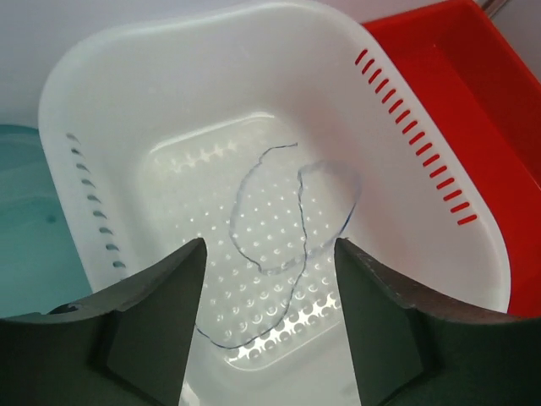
Operator: How far do the arm's fingertips sit from the white perforated basket seen at column 188, row 128, in centimeters?
Robot: Around 27.8 cm, I'd say.
